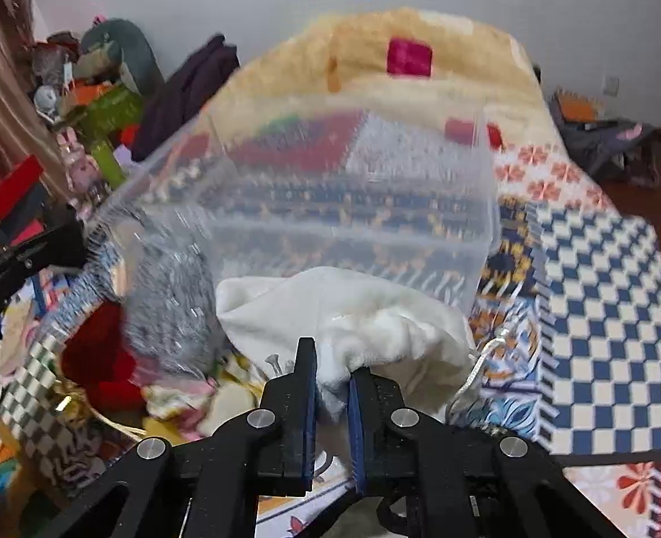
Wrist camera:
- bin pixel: (336, 207)
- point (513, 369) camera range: 174 mm.
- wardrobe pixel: Not in view.
